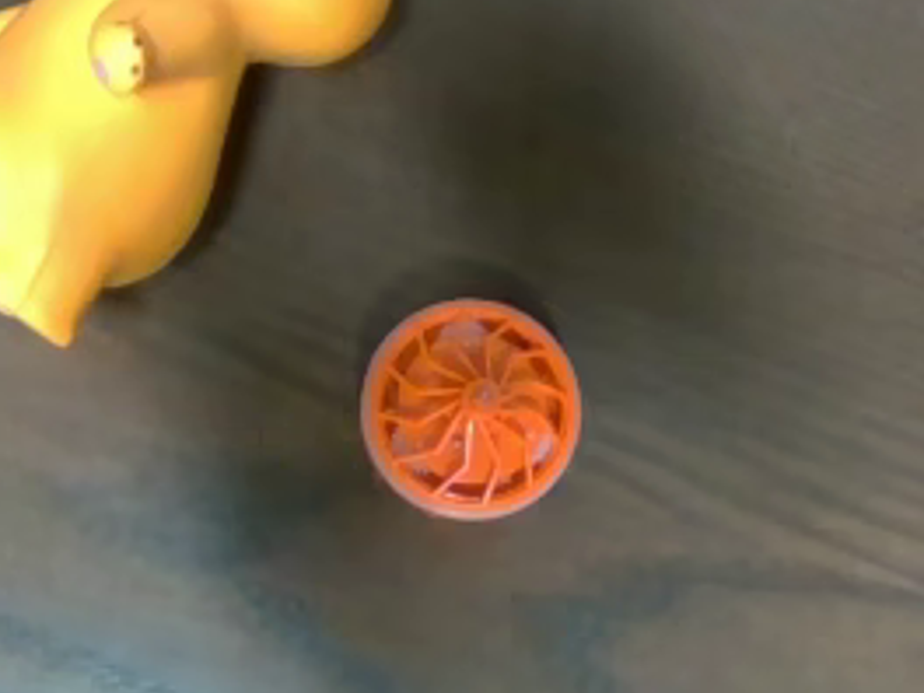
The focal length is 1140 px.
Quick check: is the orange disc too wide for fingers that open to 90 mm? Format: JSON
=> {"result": false}
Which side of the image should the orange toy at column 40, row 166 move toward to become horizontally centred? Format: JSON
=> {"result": "right"}
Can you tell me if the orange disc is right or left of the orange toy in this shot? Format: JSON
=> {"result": "right"}
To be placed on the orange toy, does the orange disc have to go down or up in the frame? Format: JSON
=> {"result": "up"}
